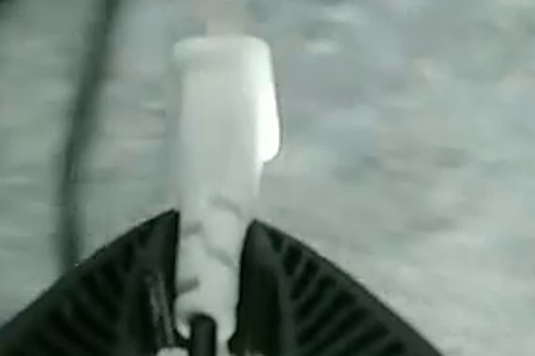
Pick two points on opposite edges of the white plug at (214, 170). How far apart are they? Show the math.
Actual size: about 1.2 cm
Edge pixels: (178, 170), (260, 170)
Size in the image = 260 - 178 = 82 px
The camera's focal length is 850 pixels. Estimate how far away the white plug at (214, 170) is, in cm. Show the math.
Depth = focal length * actual size / size in the image = 850 * 1.2 / 82 = 12.4 cm
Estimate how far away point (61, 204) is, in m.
0.20
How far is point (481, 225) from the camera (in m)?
0.20
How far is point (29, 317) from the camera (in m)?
0.10
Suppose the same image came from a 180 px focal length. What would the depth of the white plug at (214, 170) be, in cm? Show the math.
Depth = focal length * actual size / size in the image = 180 * 1.2 / 82 = 2.6 cm
